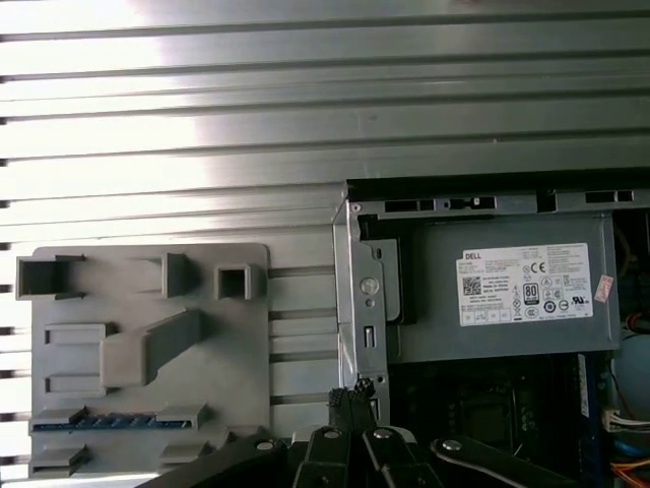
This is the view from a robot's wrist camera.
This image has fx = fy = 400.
Question: Check whether the distance from the camera to point (468, 94) exceeds 55 cm.
Answer: No.

Question: Can the camera see the slats right now?
Answer: Yes.

Question: How far is point (605, 312) from where the picture was taken?
Answer: 22.8 cm.

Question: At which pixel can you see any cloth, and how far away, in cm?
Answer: No cloth in view.

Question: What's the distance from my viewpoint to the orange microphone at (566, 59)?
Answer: Orange microphone not visible.

